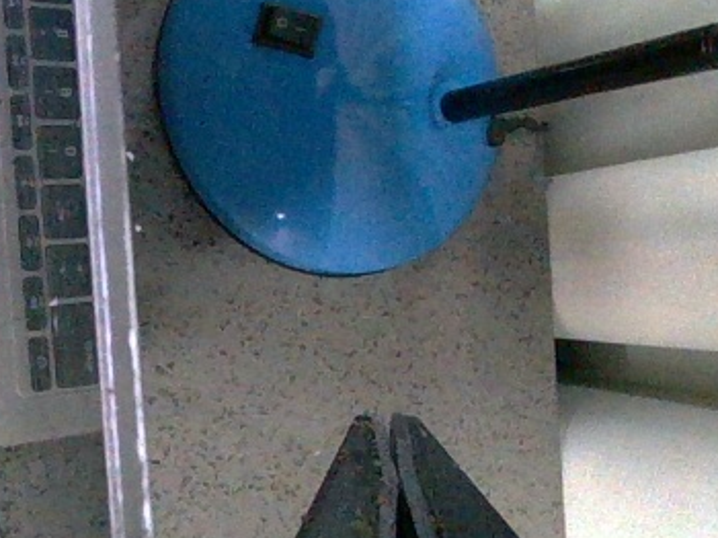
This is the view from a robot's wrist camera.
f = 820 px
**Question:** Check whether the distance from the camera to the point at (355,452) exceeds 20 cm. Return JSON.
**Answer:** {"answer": false}

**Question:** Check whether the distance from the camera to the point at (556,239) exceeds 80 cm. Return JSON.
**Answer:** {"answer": false}

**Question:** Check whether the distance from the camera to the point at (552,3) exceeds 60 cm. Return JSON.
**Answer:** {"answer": false}

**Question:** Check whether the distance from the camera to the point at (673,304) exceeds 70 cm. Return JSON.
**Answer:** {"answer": false}

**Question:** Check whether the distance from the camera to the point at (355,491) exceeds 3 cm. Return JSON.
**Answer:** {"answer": true}

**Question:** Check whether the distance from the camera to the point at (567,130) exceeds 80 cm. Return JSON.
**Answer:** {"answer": false}

